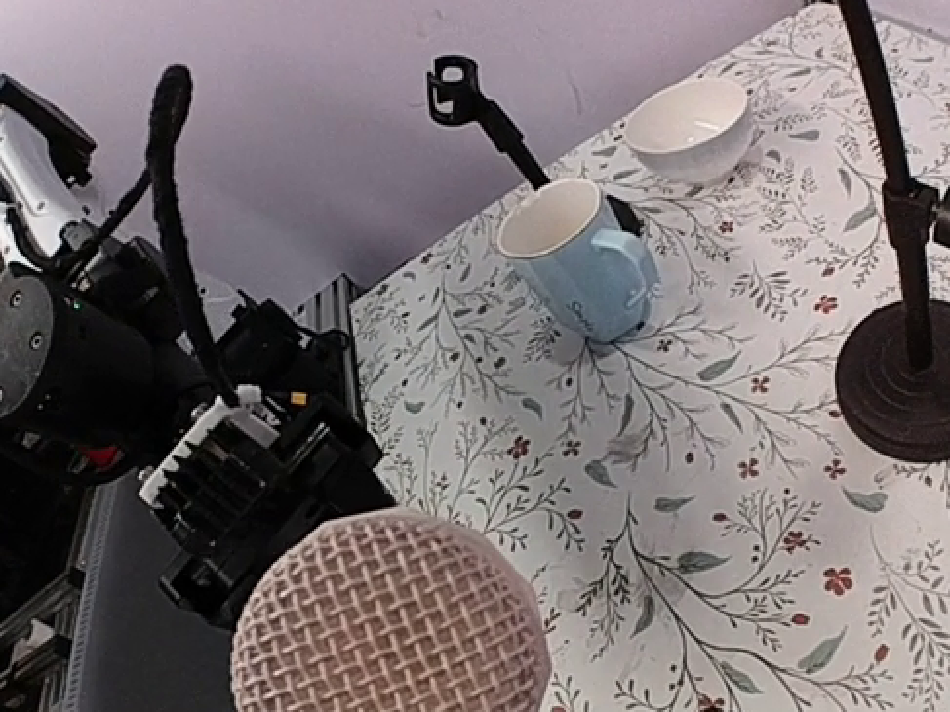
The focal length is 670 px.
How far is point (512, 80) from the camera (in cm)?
70.9
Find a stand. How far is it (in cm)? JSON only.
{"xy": [921, 367], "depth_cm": 30.8}
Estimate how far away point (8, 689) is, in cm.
78.7
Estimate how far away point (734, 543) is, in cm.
35.2
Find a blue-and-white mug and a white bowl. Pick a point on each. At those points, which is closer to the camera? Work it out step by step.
Blue-and-white mug: at (592, 270), depth ~ 43.5 cm
White bowl: at (677, 123), depth ~ 54.3 cm
Comparison: 43.5 < 54.3
Answer: blue-and-white mug
